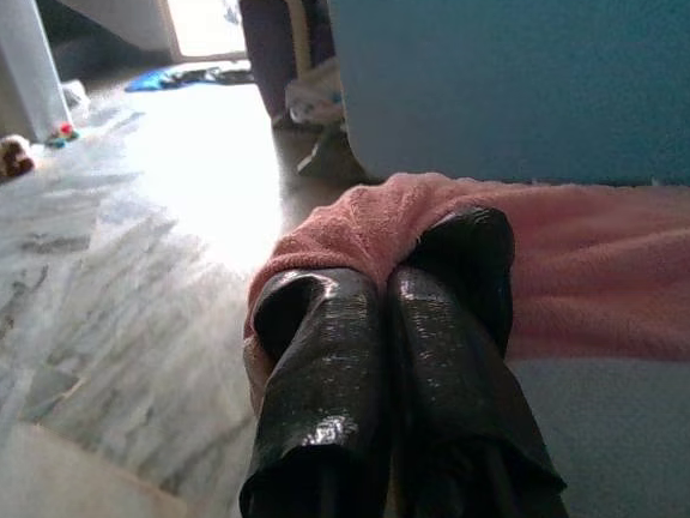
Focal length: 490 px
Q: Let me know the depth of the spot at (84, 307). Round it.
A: about 38 in
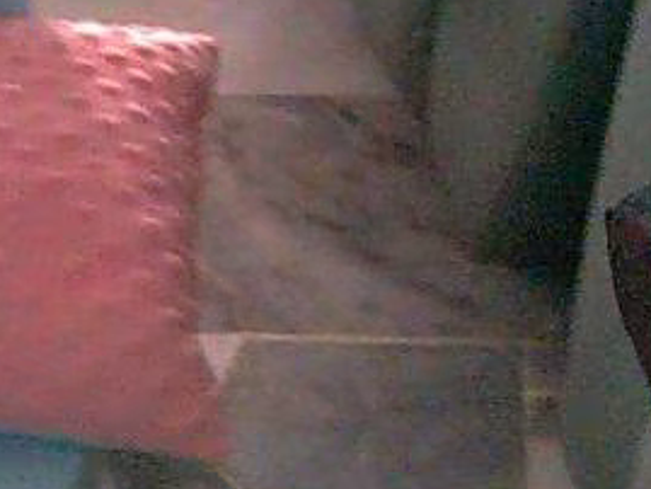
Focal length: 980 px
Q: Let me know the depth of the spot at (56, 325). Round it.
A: about 15 in
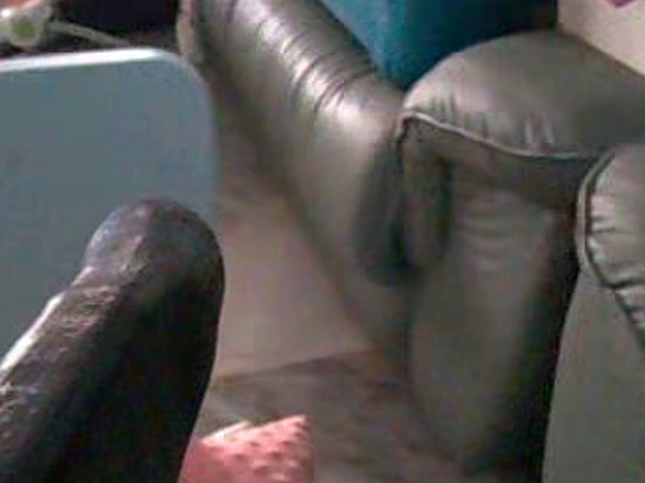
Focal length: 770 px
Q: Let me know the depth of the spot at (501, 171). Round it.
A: about 24 in
